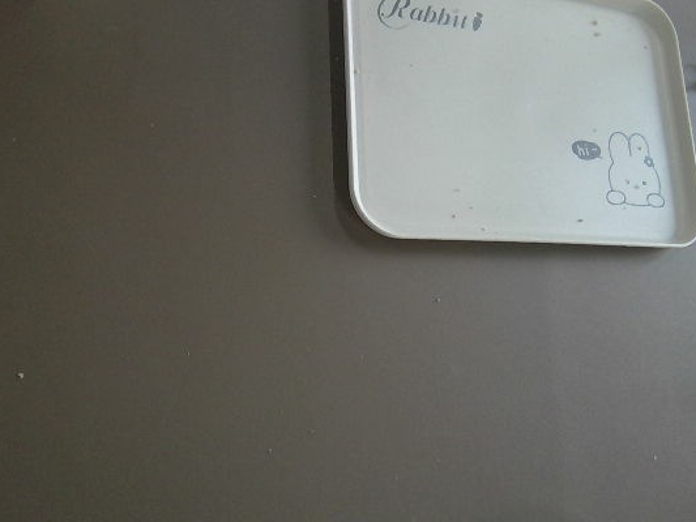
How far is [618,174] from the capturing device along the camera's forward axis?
0.48 meters

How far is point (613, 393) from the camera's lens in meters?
0.44

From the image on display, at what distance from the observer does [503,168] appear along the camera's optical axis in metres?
0.44

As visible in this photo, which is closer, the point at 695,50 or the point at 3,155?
the point at 3,155

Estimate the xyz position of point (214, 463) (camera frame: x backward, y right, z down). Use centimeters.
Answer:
(-34.5, -7.5, 11.4)

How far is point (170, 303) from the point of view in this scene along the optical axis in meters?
0.35

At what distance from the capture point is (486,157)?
1.441 ft

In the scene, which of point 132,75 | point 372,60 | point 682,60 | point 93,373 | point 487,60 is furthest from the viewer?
point 682,60

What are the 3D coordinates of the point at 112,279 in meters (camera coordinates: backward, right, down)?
(-0.345, -0.131, 0.011)

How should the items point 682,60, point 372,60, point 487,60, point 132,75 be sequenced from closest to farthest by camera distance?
point 132,75 → point 372,60 → point 487,60 → point 682,60

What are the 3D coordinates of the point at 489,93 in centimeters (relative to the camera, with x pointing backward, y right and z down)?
(-45.0, 10.6, -12.6)

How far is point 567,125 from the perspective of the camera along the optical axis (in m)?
0.47

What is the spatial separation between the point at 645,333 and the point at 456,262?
6.68 inches

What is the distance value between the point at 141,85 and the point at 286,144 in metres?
0.09

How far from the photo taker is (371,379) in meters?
0.38

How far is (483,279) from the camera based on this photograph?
1.387 feet

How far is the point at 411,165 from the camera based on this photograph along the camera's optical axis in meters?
0.42

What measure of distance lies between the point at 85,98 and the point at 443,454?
308 millimetres

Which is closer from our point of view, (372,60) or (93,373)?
(93,373)

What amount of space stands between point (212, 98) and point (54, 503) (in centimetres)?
24.4

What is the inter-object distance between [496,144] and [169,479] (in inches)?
12.26

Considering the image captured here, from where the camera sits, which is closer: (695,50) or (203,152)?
(203,152)

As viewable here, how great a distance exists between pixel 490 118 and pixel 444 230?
0.10 m
